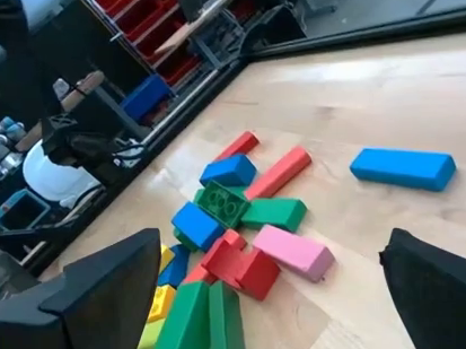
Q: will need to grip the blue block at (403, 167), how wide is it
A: 2.7 cm
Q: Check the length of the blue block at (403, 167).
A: 7.5 cm
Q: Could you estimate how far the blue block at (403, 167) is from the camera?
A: 26.5 cm
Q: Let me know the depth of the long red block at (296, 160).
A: 36.9 cm
